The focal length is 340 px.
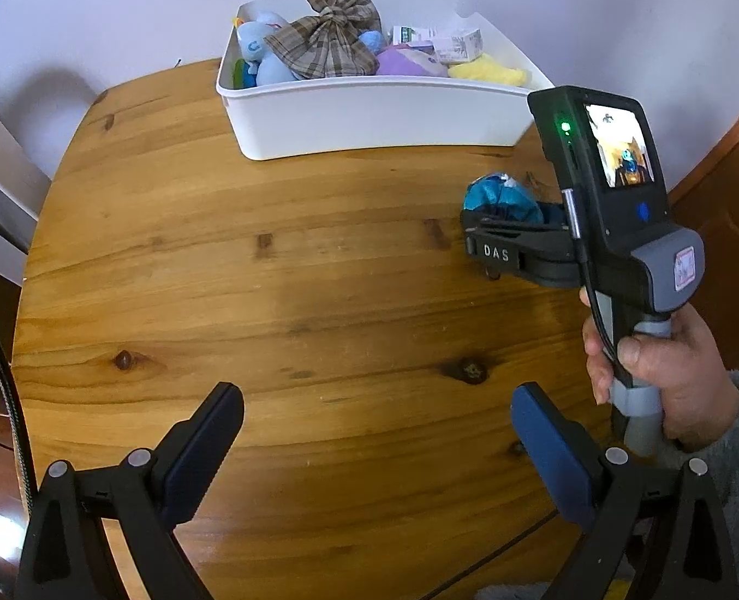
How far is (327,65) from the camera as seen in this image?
0.232m

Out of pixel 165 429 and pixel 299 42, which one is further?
pixel 299 42

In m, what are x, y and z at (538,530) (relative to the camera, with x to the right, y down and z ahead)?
(0.126, 0.174, 0.182)

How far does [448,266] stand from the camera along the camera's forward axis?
0.831 feet

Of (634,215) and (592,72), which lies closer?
(634,215)

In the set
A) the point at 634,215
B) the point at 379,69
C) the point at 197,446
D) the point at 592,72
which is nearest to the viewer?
the point at 197,446

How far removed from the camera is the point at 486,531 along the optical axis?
182 mm

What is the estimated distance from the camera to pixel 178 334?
21.1 centimetres

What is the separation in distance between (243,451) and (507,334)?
0.206m

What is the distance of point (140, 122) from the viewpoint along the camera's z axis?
0.283 metres

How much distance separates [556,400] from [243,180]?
0.316 m

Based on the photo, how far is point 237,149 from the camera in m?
0.276

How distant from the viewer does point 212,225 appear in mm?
244

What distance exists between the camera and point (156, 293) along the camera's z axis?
0.719ft

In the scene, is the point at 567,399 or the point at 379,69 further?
the point at 379,69

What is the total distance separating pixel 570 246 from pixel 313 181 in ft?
0.688

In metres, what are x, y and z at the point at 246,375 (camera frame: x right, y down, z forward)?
(-0.081, 0.050, 0.208)

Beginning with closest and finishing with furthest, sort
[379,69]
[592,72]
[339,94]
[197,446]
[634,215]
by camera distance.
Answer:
1. [197,446]
2. [634,215]
3. [339,94]
4. [379,69]
5. [592,72]

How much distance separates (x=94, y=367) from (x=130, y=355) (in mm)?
39

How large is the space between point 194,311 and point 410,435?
0.173 m

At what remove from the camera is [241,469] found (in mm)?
185

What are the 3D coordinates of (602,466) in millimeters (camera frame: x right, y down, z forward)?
(59, 43, 61)

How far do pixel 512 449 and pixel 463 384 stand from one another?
6.3 cm
